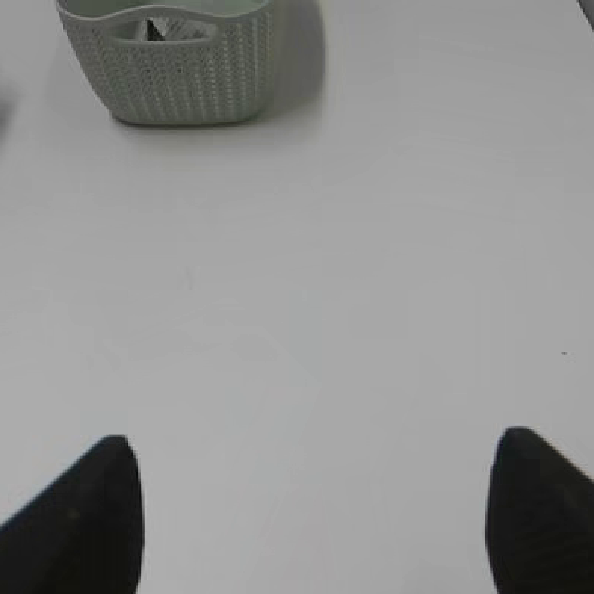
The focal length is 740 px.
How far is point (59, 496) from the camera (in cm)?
9.6
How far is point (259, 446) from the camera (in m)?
0.371
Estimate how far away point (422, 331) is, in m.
0.412
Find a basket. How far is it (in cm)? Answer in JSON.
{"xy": [179, 61], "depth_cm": 47.7}
